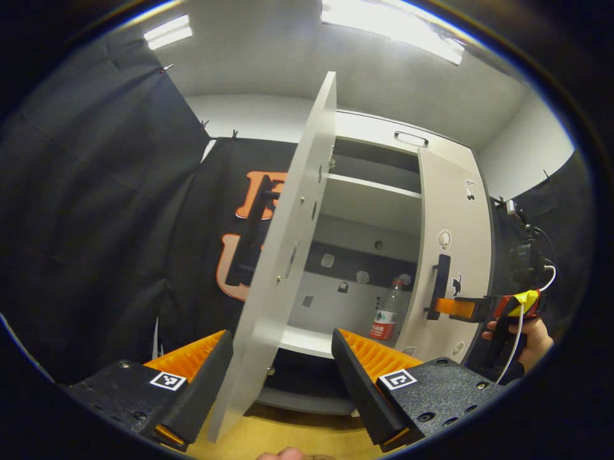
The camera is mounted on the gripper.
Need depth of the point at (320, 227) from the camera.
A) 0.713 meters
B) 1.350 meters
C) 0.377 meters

A)

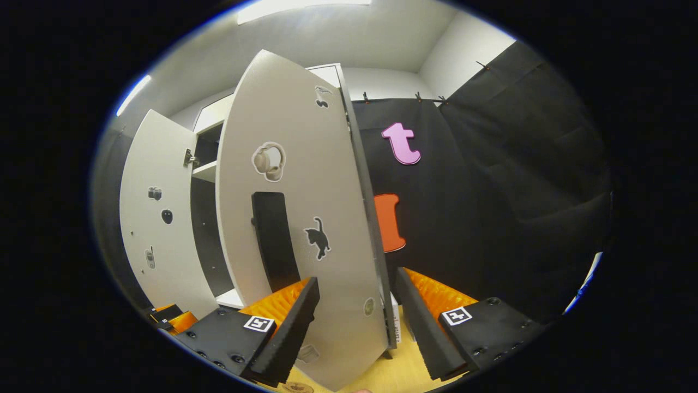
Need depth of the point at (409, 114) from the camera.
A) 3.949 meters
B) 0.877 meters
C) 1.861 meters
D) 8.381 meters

B)

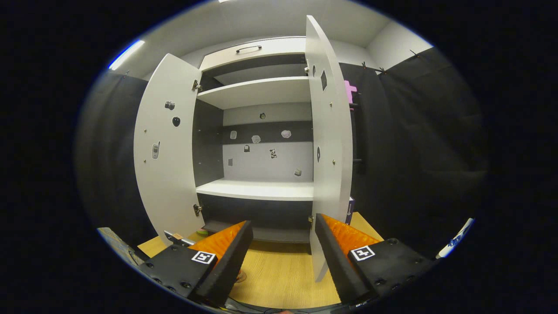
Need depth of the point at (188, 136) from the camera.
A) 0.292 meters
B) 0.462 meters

B)

